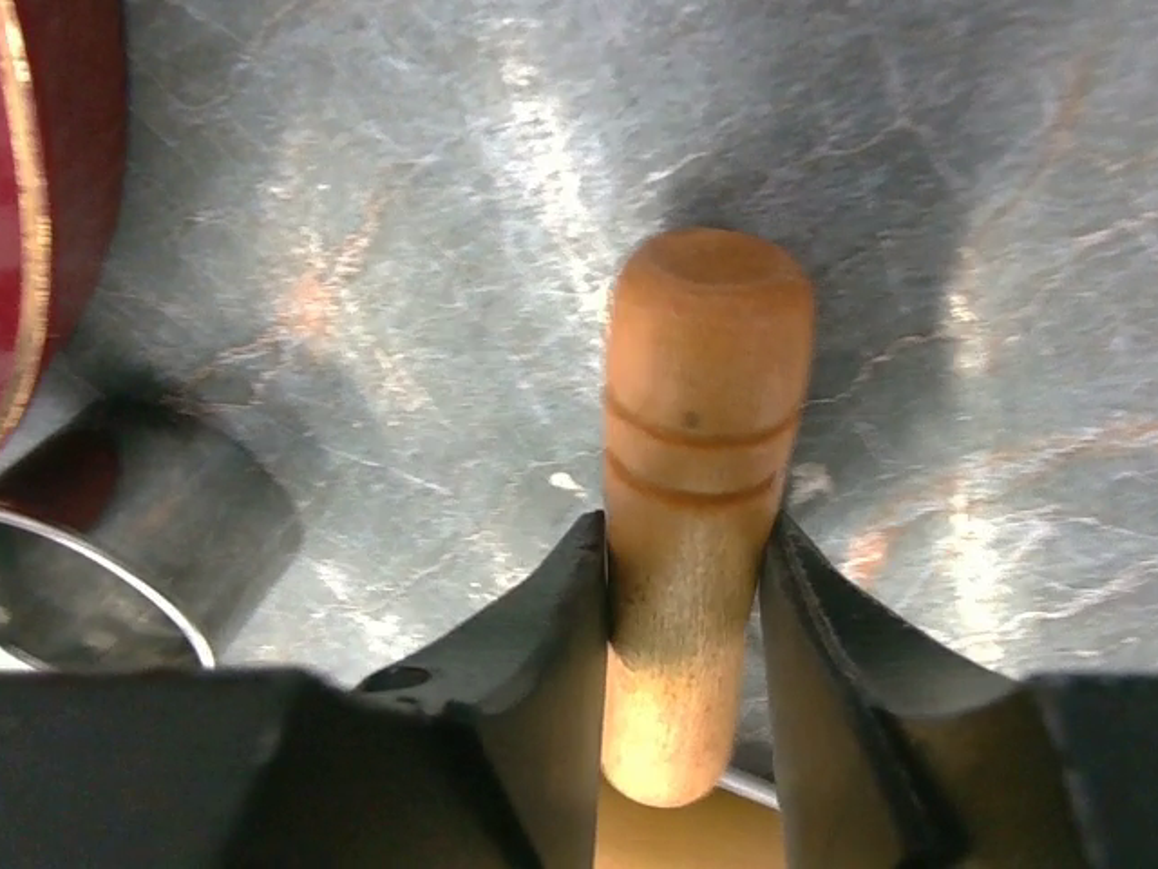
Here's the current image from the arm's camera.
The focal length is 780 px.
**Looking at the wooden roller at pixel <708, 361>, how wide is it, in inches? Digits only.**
1.0

